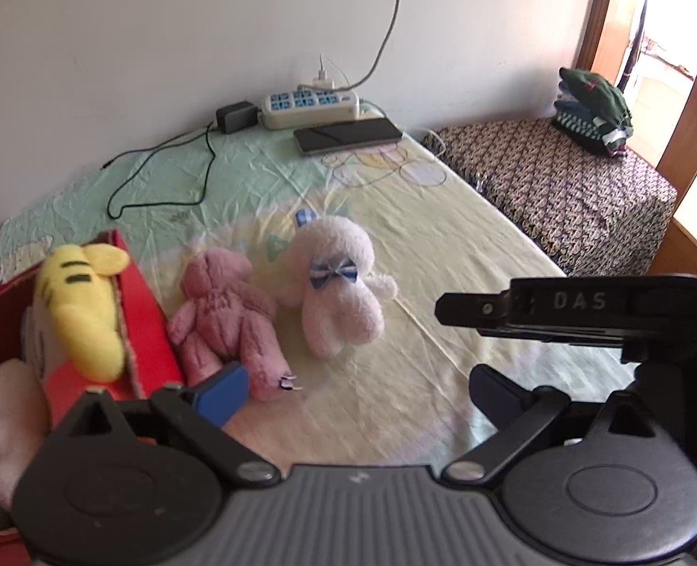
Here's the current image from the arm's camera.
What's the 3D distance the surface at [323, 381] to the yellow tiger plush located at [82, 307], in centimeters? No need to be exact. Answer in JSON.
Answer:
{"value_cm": 20}
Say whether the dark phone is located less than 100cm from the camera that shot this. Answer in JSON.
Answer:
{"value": true}
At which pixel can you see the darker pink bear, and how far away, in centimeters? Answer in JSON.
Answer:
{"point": [225, 316], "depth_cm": 28}
